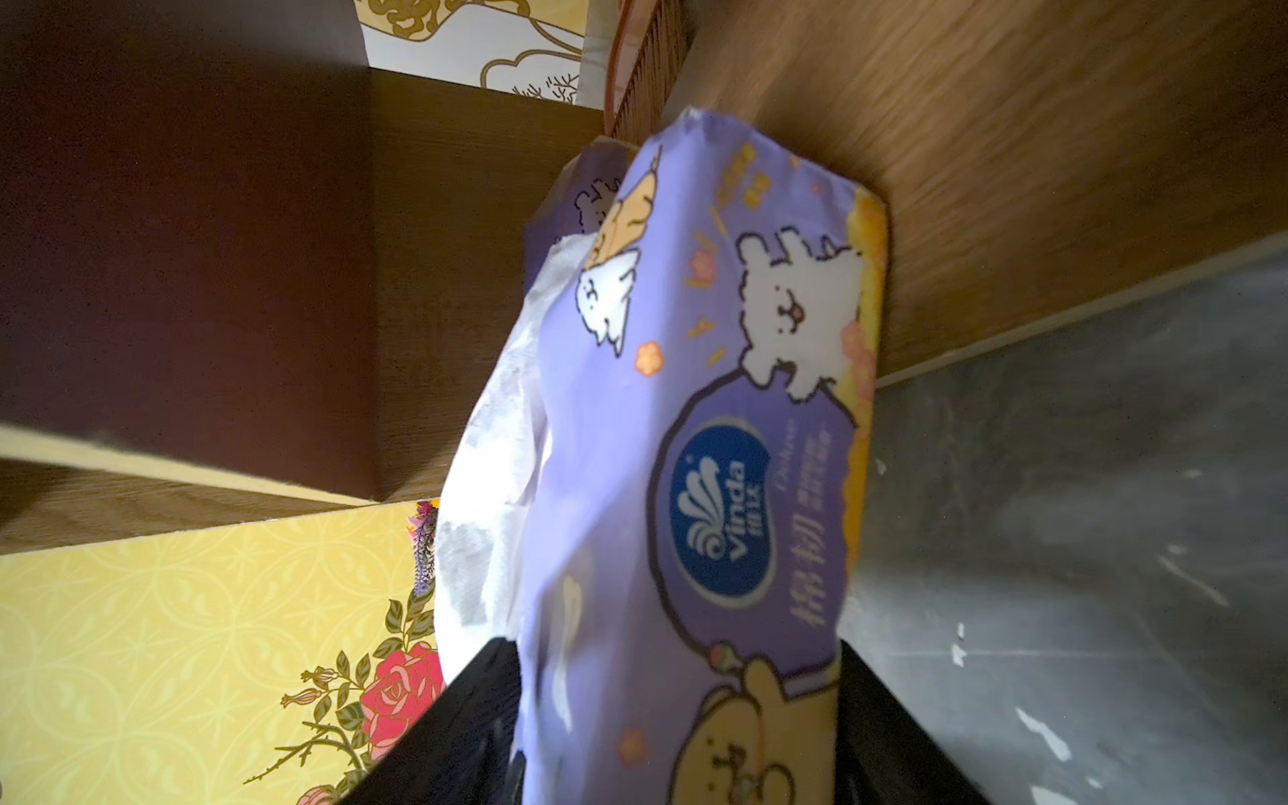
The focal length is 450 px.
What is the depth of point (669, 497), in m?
0.074
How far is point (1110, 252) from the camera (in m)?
0.073
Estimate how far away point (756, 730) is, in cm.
7.1
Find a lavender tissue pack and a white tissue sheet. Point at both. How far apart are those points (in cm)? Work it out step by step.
Lavender tissue pack: at (708, 339), depth ~ 8.2 cm
White tissue sheet: at (490, 490), depth ~ 12.8 cm
Difference across the image ~ 6.6 cm
Depth difference = 12.8 - 8.2 = 4.6 cm
Straight-line distance = sqrt(difference across the image**2 + depth difference**2) = sqrt(6.6**2 + 4.6**2) = 8.0 cm
